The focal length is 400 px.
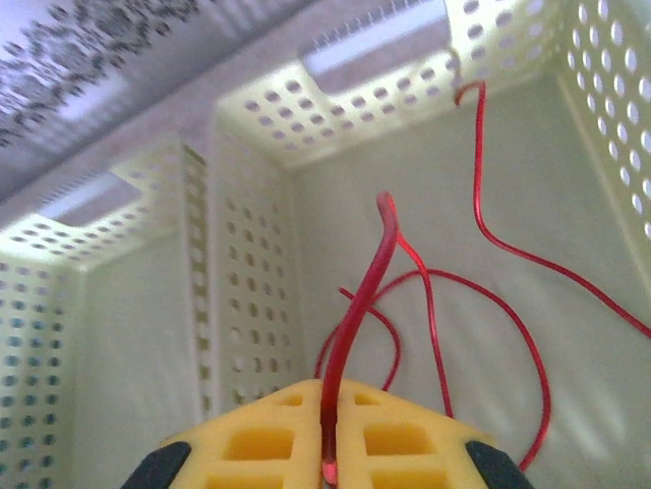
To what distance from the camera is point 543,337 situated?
0.20m

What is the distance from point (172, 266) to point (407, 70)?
0.23 m

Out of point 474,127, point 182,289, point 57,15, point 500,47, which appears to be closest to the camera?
point 500,47

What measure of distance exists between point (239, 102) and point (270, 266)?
0.331ft

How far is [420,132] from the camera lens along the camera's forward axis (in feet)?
0.87

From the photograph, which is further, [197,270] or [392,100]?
[392,100]

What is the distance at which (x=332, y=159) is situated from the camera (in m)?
0.29

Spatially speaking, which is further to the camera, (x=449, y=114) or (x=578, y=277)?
(x=449, y=114)

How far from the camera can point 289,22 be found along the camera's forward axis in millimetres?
363

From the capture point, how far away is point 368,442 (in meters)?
0.07

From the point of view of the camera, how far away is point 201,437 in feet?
0.21

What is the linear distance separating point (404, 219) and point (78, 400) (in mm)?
305

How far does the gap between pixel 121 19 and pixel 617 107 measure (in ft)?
1.28

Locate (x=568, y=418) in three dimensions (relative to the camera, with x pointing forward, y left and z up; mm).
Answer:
(189, -115, -81)

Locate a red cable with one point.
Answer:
(354, 306)

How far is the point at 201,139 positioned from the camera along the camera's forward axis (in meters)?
0.36

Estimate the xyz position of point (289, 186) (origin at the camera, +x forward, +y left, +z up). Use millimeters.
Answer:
(297, 27, 46)

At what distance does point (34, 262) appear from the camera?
0.34 metres
